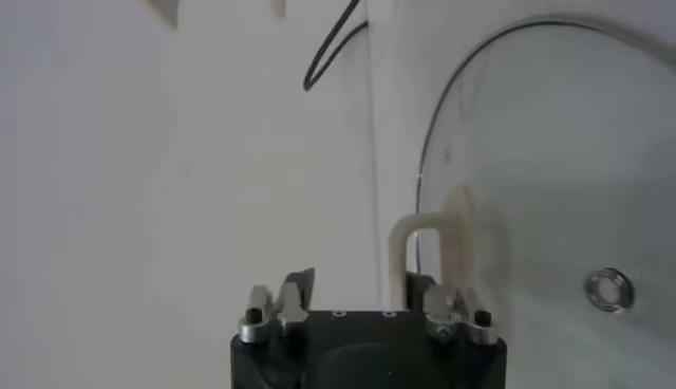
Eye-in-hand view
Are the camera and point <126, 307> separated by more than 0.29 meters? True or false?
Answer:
true
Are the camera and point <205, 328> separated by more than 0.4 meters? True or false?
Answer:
true
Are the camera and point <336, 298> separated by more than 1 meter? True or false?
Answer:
false
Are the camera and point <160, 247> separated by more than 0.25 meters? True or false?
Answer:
true
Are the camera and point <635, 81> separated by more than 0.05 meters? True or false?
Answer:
true
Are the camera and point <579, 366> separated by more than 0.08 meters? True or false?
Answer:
true
